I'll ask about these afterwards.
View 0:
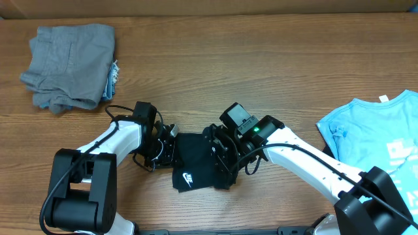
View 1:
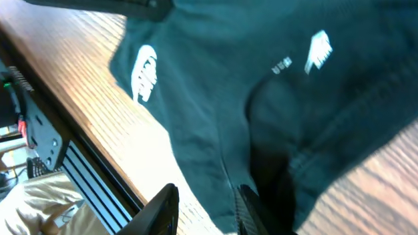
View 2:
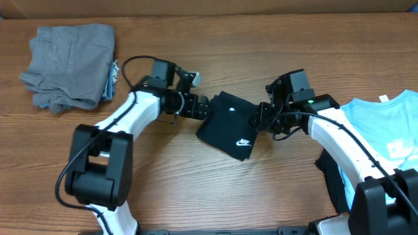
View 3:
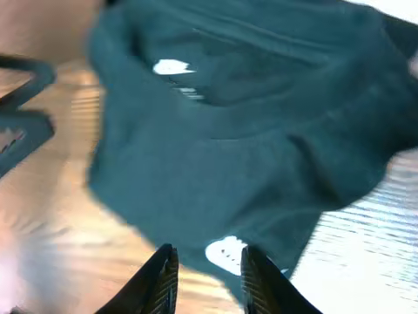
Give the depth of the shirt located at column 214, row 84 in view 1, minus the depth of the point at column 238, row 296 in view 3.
-50 mm

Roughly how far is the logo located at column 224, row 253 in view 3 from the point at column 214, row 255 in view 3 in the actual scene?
9 mm

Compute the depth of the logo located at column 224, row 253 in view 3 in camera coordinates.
194 mm

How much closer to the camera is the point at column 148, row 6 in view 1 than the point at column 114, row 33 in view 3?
50 mm

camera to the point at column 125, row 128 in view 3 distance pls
215 mm

